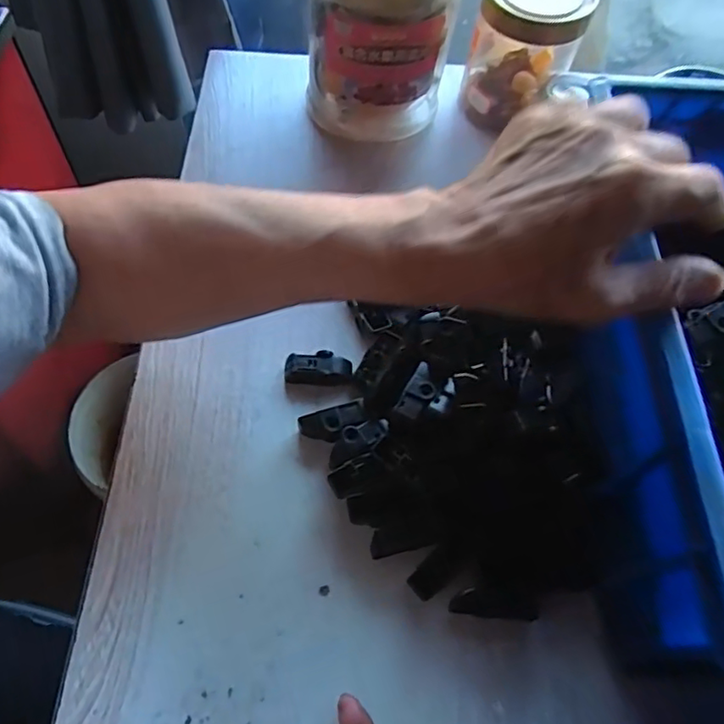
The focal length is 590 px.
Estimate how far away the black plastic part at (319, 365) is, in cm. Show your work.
Opposite edges: (284, 369), (353, 369)
Real span ≈ 4.7 cm
Span in the image = 353 − 284 = 69 px
Depth = focal length × real span ÷ span in the image = 590 × 4.7 ÷ 69 = 40.2 cm
